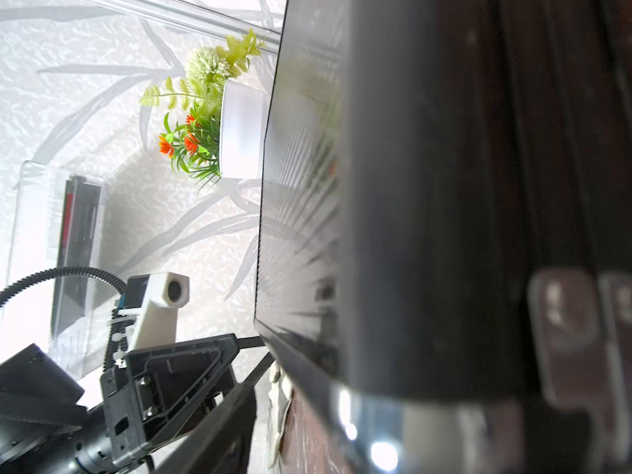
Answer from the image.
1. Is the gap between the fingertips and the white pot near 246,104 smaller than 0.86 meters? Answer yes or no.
Yes
